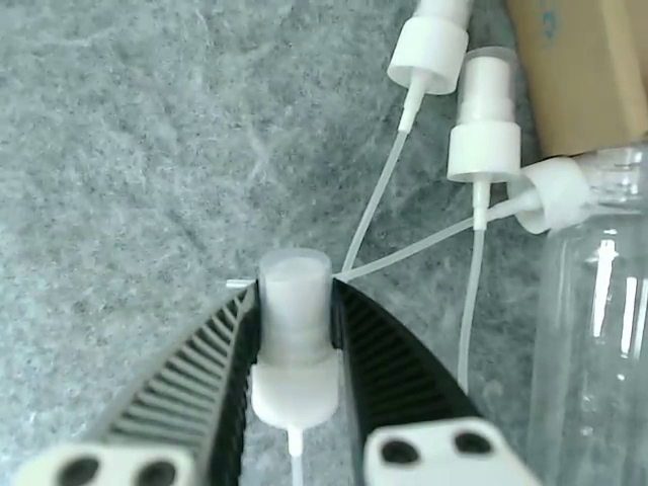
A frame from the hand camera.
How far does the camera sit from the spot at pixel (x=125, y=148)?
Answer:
16.5 cm.
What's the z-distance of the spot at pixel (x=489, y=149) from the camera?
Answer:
14.4 cm.
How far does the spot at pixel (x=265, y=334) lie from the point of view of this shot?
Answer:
12.4 cm.
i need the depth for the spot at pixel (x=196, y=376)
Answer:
9.3 cm.
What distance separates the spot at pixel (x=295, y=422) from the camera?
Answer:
12.7 cm.
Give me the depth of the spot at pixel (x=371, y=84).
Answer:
16.3 cm.
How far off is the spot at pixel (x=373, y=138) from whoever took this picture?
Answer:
16.4 cm.
